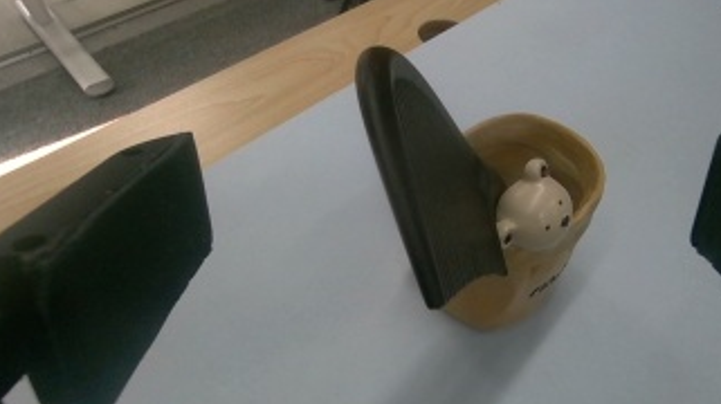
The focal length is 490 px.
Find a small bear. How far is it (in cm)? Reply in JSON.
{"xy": [533, 212], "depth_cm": 17.2}
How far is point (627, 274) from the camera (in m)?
0.277
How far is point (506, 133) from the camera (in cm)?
23.8
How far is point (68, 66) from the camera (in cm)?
127.6
